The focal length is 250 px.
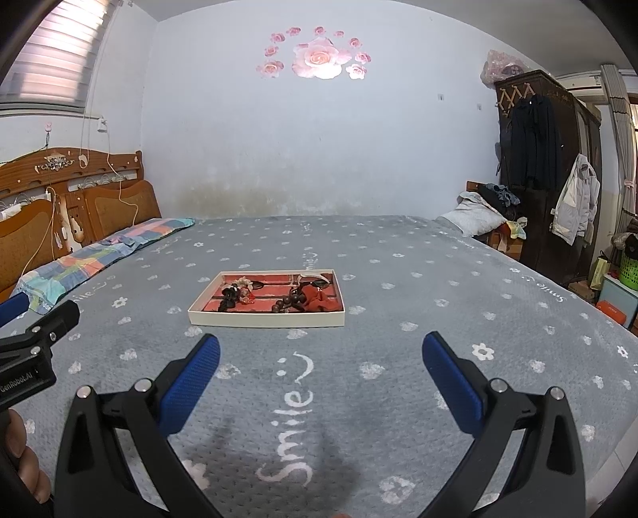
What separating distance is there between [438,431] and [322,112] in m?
1.825

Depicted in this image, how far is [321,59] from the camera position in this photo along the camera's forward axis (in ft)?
4.500

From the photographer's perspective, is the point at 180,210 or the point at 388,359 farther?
the point at 180,210

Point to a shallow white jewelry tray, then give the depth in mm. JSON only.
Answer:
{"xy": [266, 319], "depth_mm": 464}

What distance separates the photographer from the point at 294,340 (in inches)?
17.04

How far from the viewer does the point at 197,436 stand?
215 mm

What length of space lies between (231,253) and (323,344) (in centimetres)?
67.9

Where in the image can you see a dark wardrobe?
(550,171)

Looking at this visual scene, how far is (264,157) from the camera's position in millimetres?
1616

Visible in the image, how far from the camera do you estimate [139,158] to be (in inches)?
57.99

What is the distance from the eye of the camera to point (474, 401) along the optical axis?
0.198ft

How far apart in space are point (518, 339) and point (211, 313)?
25.11 inches

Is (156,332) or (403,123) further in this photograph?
(403,123)

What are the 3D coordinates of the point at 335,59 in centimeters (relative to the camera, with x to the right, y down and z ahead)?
(12.1, -151.1, 137.7)

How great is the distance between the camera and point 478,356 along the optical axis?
343mm

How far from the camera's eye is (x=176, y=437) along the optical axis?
20.5cm

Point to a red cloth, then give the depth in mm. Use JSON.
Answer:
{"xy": [321, 301], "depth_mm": 503}

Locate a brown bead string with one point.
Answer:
(289,303)

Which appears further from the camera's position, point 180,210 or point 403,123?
point 180,210

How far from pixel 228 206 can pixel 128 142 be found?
104.3 cm

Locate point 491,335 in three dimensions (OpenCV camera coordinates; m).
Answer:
(0.349, 0.149, 0.392)
